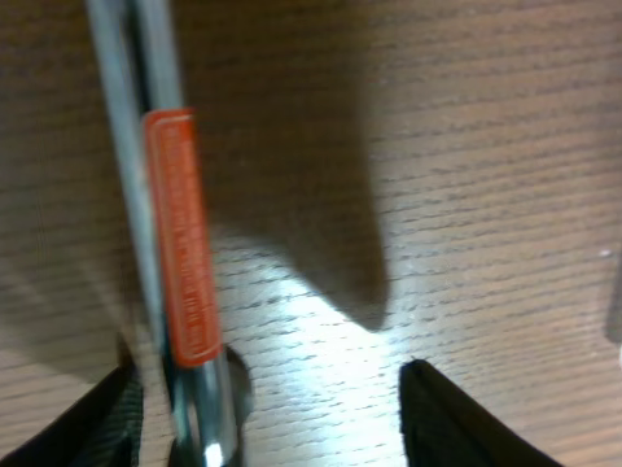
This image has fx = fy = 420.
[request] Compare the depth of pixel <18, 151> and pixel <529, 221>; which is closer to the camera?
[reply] Pixel <18, 151>
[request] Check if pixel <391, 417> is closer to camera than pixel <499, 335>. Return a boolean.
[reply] True
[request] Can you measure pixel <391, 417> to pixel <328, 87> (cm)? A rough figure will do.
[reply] 6 cm
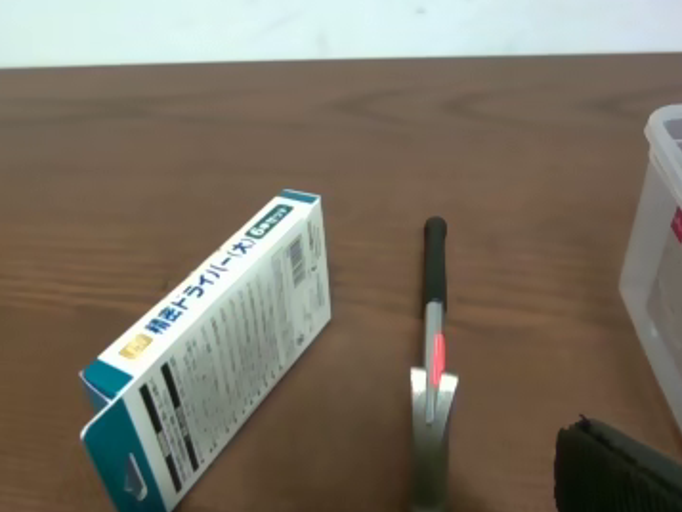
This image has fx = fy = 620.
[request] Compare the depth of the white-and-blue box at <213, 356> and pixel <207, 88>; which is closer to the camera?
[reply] The white-and-blue box at <213, 356>
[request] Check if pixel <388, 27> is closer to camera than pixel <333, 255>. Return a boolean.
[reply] False
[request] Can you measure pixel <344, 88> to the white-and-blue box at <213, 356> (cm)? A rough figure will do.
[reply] 37 cm
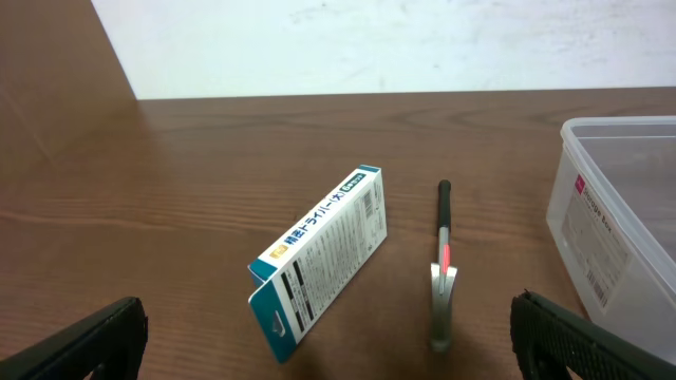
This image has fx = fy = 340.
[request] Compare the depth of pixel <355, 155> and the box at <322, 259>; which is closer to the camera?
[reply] The box at <322, 259>
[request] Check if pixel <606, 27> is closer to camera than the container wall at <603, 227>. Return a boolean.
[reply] False
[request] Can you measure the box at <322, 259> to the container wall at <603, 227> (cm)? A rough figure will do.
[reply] 18 cm
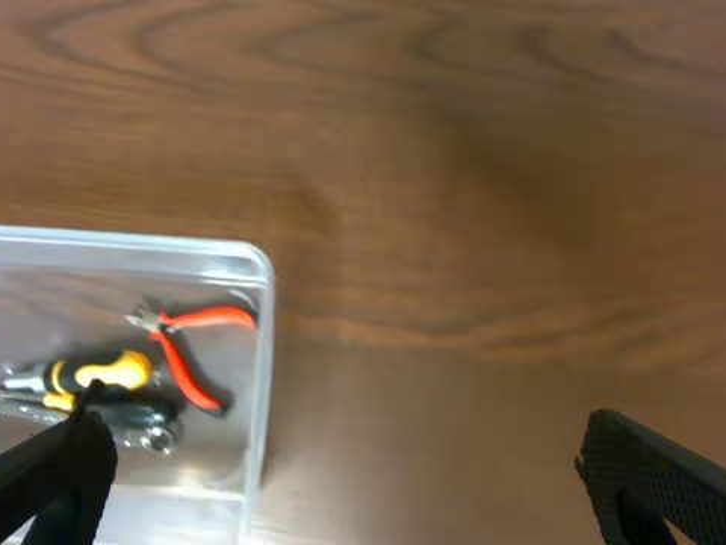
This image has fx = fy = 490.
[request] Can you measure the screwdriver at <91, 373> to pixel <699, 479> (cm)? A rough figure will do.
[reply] 37 cm
